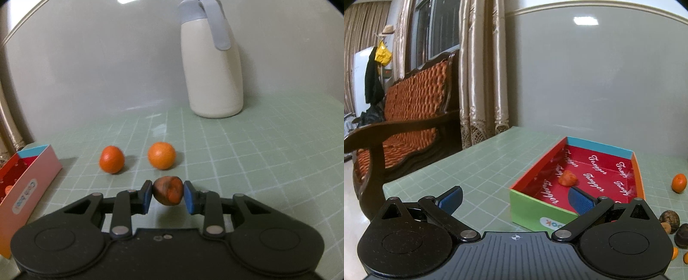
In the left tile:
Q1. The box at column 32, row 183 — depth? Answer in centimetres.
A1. That's 19.2 cm.

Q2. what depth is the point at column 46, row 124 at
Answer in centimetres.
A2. 50.5 cm or so.

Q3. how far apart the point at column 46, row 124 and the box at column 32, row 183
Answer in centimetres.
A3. It comes to 43.7 cm.

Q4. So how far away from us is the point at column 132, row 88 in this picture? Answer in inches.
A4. I'd estimate 16.7 in.

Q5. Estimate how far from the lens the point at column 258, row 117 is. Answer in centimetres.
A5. Somewhere near 29.0 cm.

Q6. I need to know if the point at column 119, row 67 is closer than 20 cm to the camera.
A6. No

